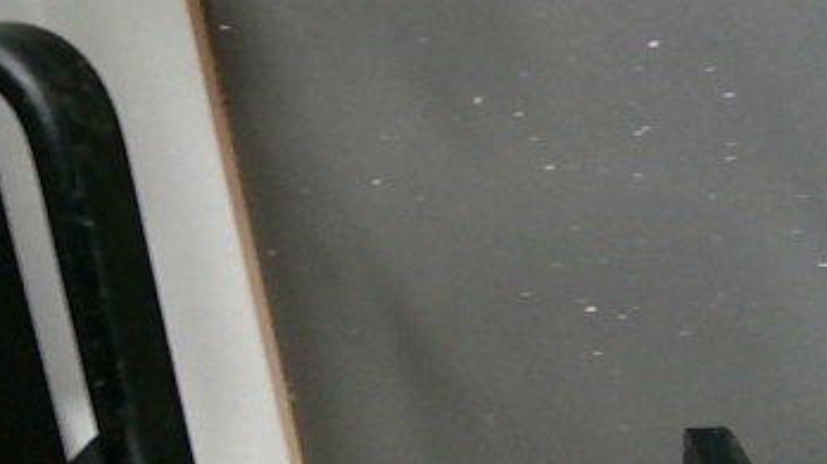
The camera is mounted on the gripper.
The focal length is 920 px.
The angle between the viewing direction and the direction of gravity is 23°.
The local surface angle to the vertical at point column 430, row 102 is 90°.
